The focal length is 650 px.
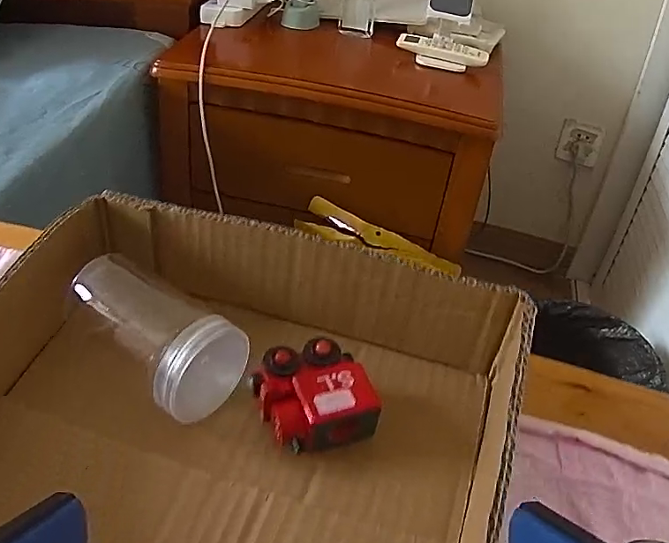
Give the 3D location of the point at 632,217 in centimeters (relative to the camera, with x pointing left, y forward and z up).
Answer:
(-58.3, 119.8, 11.8)

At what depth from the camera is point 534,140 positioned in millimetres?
1241

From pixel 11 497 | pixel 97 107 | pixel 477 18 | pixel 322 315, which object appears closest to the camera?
pixel 11 497

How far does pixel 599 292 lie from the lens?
1.304m

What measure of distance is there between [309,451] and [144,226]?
0.529ft

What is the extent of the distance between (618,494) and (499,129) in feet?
1.952

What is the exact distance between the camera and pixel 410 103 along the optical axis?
83.3 cm

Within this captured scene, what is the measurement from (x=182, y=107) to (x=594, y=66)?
749 mm

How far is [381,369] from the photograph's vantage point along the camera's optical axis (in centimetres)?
36.2

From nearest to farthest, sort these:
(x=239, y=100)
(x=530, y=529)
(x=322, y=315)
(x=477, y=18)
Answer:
(x=530, y=529) < (x=322, y=315) < (x=239, y=100) < (x=477, y=18)

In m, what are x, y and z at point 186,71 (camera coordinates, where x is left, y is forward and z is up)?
(0.199, 0.865, 0.279)

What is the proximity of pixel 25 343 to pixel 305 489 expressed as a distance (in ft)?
0.557

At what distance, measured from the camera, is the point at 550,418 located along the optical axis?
0.364 m

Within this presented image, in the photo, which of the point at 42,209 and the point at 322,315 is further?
the point at 42,209

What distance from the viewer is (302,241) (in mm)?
350

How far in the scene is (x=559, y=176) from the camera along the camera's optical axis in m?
1.279

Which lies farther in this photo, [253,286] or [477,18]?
[477,18]

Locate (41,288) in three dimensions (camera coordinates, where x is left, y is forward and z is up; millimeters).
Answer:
(159, 334, -7)

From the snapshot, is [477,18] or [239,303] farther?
[477,18]

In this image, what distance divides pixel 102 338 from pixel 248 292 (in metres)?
0.088

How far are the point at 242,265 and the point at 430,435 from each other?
0.460 ft

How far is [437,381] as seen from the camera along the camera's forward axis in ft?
1.178

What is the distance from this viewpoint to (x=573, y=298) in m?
1.349
